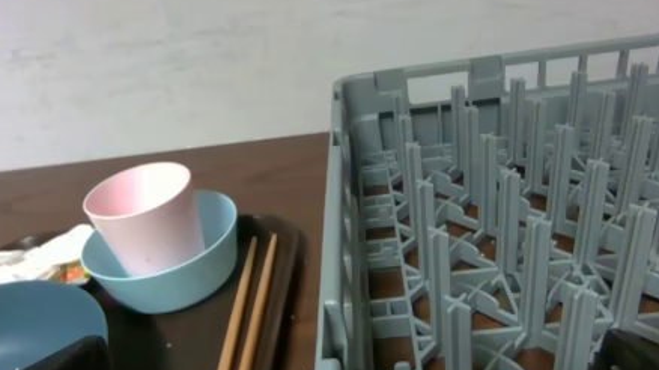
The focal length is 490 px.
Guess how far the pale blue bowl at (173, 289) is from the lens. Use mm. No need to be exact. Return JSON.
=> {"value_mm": 345}
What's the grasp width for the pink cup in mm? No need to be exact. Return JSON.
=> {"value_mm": 65}
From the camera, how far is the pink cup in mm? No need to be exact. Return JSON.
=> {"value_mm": 328}
